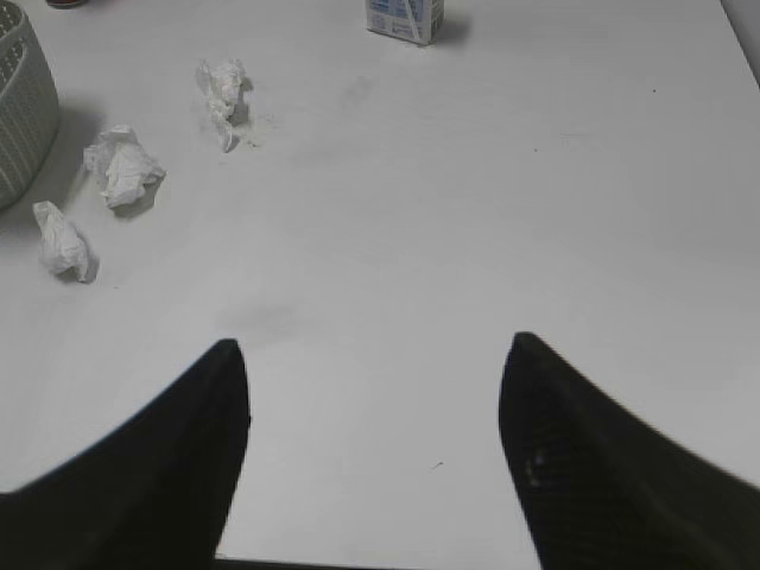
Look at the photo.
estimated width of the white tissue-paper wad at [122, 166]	4 cm
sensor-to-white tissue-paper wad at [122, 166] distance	43 cm
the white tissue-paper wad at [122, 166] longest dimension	6 cm
